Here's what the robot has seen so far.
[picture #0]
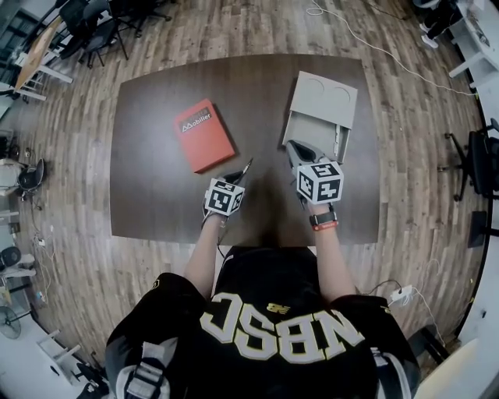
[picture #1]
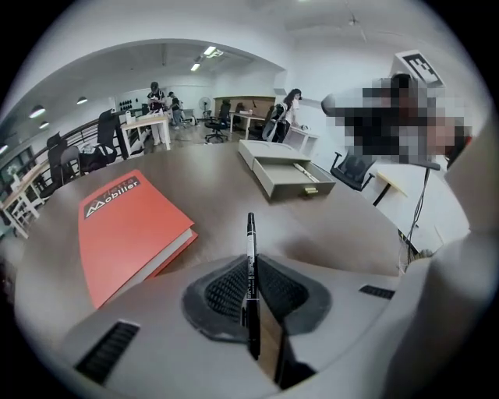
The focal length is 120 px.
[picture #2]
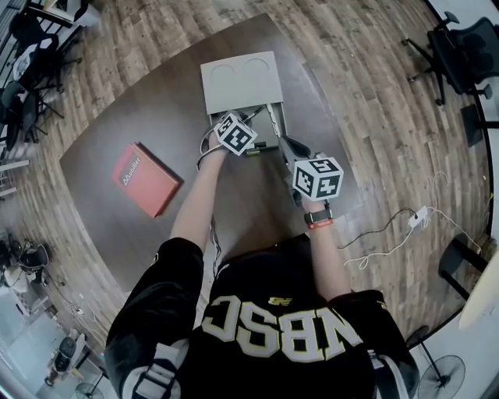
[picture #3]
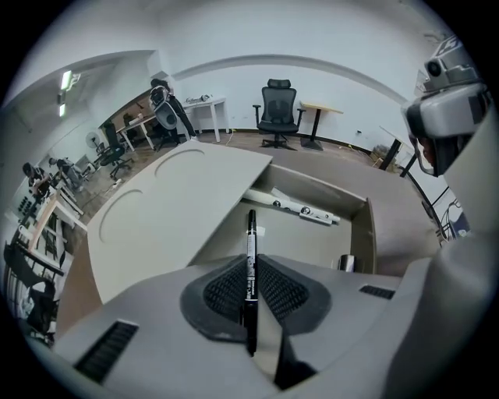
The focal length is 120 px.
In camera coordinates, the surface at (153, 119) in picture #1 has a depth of 140.2cm.
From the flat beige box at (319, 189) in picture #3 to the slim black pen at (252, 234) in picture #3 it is 9.7cm.
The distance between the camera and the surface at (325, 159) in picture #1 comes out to 232.2cm.
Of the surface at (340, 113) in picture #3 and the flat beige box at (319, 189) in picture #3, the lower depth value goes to the flat beige box at (319, 189) in picture #3.
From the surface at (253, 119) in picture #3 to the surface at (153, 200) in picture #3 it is 259.0cm.
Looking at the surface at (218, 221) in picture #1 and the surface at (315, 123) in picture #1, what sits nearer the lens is the surface at (218, 221) in picture #1.
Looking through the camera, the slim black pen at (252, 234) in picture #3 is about 11.4cm away.
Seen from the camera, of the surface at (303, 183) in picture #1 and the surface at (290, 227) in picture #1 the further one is the surface at (303, 183) in picture #1.
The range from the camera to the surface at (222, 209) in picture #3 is 9.5cm.
